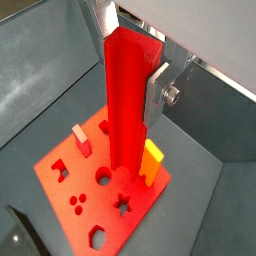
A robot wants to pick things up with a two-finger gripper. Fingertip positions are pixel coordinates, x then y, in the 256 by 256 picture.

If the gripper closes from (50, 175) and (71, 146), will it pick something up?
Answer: No

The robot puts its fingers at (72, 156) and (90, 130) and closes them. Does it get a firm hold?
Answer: Yes

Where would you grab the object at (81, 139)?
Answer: [[75, 149], [88, 136]]

